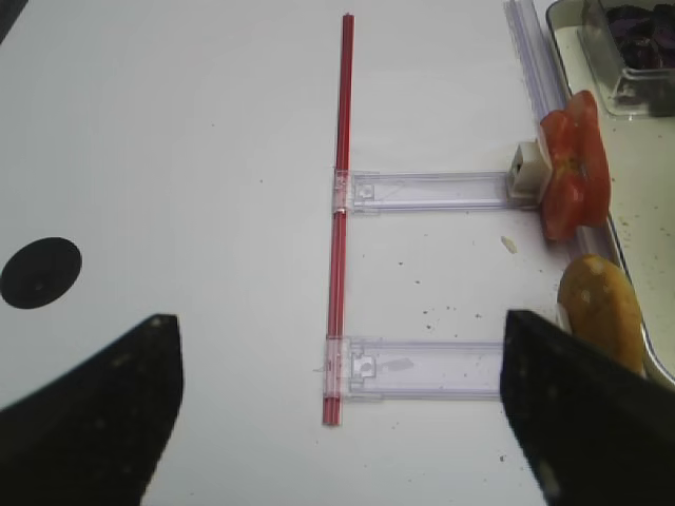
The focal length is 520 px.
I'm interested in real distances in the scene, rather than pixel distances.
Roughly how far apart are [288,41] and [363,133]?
0.437 ft

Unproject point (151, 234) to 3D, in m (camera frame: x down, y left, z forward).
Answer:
(0.004, 0.136, 0.378)

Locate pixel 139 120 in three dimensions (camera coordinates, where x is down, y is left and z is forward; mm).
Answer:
(-92, 169, 441)

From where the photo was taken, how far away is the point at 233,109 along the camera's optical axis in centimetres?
44.2

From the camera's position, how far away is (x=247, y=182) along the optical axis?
399 mm

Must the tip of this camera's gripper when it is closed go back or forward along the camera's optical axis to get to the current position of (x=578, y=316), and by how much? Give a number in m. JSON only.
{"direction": "forward", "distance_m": 0.157}

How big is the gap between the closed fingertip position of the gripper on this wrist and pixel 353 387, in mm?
200

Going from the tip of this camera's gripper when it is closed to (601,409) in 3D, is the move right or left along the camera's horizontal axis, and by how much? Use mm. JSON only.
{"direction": "right", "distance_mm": 40}

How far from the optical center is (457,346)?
0.32 meters

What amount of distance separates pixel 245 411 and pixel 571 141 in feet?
0.87

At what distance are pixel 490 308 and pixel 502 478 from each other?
9.9cm

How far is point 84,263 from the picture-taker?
36.7 centimetres

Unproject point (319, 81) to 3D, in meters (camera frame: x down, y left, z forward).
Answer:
(-0.130, 0.017, 0.456)

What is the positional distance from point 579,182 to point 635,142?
11.9 cm

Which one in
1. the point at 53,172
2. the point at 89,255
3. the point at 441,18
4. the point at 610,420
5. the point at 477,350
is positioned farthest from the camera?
the point at 441,18

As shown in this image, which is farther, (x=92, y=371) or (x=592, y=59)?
(x=592, y=59)

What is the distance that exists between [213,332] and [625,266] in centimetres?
26.1

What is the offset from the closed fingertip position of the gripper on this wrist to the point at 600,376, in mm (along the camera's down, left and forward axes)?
(-3, -42, -35)

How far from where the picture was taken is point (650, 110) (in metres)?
0.41

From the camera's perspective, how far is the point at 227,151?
0.42 meters

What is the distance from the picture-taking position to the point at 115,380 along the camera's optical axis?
8.8cm

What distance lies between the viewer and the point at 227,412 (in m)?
0.31

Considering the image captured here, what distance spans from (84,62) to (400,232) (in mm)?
341

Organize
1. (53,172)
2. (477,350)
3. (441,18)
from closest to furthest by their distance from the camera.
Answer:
(477,350) < (53,172) < (441,18)

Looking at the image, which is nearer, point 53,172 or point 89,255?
point 89,255

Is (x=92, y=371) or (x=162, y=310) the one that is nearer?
(x=92, y=371)

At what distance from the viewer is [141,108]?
449 millimetres
